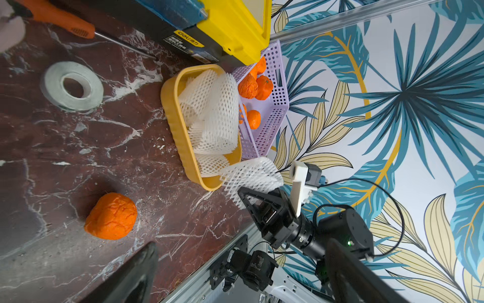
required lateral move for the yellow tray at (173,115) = Left.
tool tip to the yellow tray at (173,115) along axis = 9.7 in.
